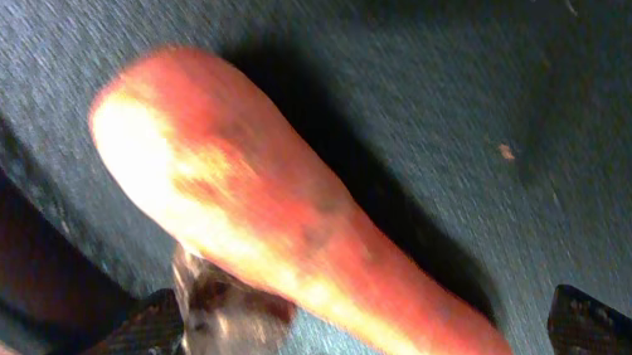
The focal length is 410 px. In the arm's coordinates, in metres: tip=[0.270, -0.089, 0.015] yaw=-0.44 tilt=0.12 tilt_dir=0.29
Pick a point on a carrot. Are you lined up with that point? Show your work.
Carrot: pixel (209, 159)
Going straight down, the gripper lands at: (365, 300)
Gap right in the image ≈ -0.031 m
Gap up in the image ≈ 0.038 m
Image right, in the arm's axes = (cos(yaw), sin(yaw)) = (cos(-0.44), sin(-0.44)) = (0.905, -0.426)
Image up, in the arm's axes = (-sin(yaw), cos(yaw)) = (0.426, 0.905)
Move = gap right × image right + gap up × image up = -0.031 × (0.905, -0.426) + 0.038 × (0.426, 0.905) = (-0.012, 0.048) m
Goal = tip + move = (0.270, -0.089) + (-0.012, 0.048) = (0.258, -0.041) m
Length of the move = √((-0.012)² + 0.048²) = 0.049 m
Lined up (within 0.02 m)? 0.049 ≥ 0.02, so no
